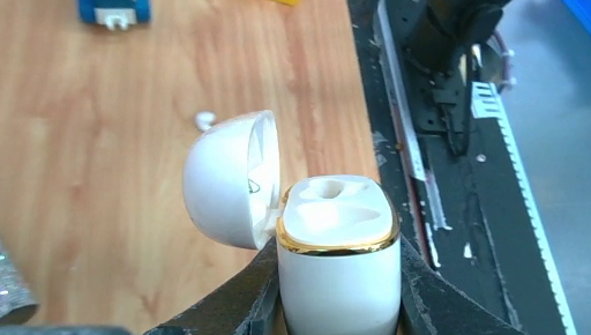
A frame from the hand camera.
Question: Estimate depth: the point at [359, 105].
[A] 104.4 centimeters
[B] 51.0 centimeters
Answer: B

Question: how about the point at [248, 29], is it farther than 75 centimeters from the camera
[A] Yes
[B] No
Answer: B

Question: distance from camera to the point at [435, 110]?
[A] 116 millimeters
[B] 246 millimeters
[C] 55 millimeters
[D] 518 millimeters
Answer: D

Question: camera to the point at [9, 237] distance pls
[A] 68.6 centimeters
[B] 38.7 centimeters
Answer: B

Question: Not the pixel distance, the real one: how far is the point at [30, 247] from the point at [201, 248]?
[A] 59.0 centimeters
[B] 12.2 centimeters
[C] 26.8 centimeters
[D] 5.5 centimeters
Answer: B

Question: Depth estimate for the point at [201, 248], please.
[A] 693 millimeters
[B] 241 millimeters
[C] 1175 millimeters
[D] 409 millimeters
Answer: D

